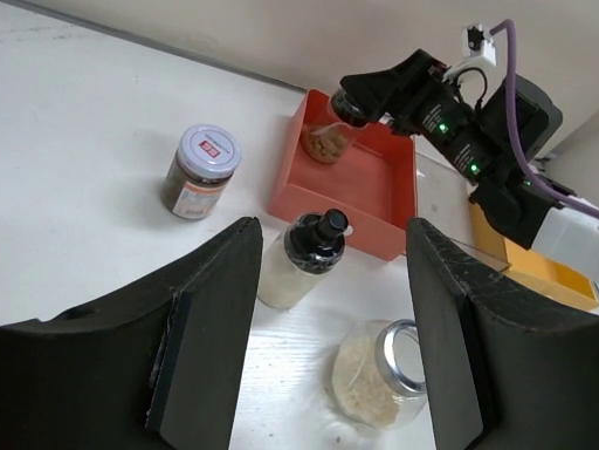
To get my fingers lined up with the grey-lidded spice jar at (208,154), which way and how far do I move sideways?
left 13.2 cm
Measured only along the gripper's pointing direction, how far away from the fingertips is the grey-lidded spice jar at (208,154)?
21.8 cm
